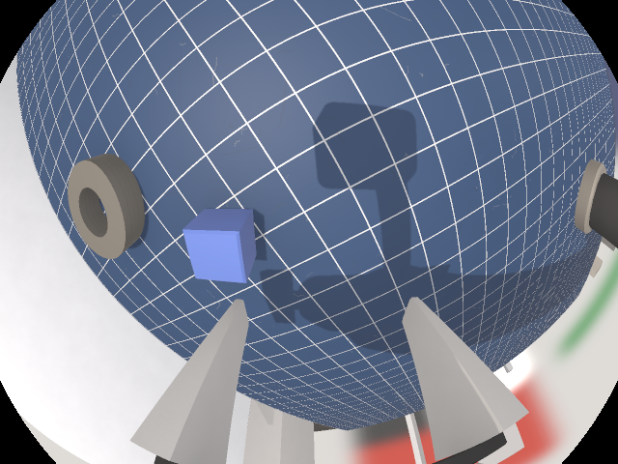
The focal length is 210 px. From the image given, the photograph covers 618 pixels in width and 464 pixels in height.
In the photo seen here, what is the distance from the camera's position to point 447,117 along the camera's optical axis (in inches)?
3.13

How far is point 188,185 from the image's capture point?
94 millimetres

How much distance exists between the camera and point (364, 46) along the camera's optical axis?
66 millimetres

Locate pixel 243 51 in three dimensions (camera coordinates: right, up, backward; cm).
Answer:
(-2.9, 7.9, -6.7)

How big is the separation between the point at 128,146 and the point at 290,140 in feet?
0.303

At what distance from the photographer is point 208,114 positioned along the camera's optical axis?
0.261 feet

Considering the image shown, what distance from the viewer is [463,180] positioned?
94 millimetres

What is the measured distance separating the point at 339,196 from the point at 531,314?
14.06 inches

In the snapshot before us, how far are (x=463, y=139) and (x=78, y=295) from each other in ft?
2.140

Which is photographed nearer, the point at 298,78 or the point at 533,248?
the point at 298,78

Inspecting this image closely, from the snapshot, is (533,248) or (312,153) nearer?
(312,153)

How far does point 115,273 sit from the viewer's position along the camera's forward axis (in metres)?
0.122

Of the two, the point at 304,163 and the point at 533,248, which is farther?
the point at 533,248

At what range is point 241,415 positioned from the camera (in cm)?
49.1

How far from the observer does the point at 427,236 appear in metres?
0.110

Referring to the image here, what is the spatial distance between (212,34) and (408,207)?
0.130 meters

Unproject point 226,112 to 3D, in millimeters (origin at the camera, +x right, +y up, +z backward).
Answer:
(-37, 53, -80)
